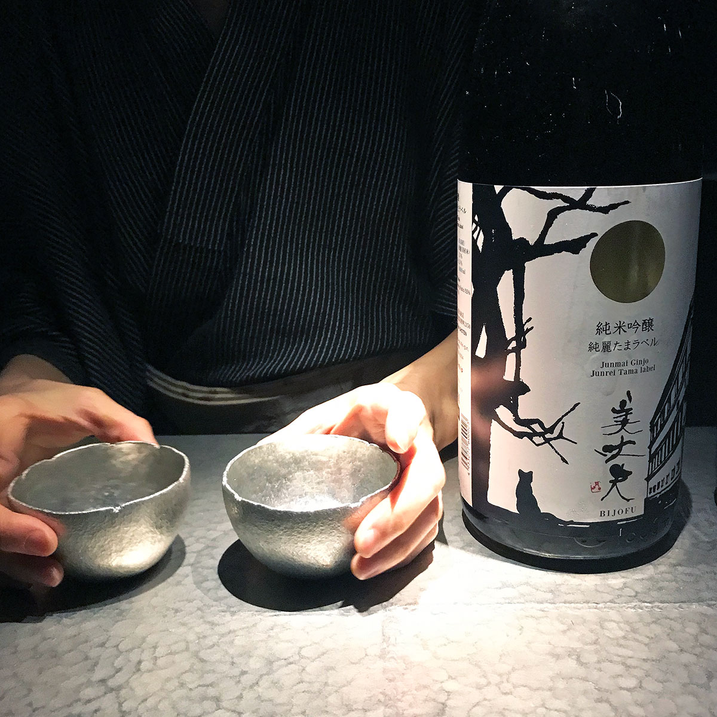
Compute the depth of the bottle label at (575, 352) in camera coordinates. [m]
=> Approximately 0.443 m.
